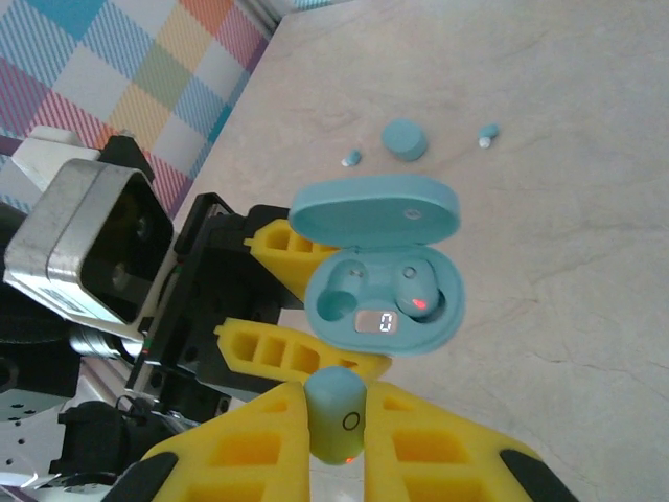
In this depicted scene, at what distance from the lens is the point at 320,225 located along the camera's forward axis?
14.7 centimetres

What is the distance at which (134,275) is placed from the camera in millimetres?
139

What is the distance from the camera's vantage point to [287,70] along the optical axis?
741 millimetres

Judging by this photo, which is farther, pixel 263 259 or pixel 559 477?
pixel 559 477

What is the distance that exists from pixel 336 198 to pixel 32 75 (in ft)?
2.29

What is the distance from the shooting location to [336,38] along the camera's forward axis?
695mm

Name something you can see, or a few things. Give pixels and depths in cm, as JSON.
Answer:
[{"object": "tabletop", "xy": [566, 209], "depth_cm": 37.8}]

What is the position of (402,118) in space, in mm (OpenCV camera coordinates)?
(90, -164, 502)

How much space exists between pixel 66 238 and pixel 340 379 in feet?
0.28

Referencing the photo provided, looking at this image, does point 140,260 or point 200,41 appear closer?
point 140,260

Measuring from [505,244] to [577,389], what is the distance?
5.55 inches

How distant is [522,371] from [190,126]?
723mm

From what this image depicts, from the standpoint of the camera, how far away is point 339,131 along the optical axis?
0.60 m

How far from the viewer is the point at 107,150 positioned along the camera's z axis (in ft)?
0.46

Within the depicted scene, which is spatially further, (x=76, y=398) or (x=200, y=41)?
(x=200, y=41)

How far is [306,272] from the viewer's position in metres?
0.18

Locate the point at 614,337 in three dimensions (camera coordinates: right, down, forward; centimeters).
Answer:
(22.3, 6.7, 32.0)

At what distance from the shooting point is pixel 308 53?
0.72 meters
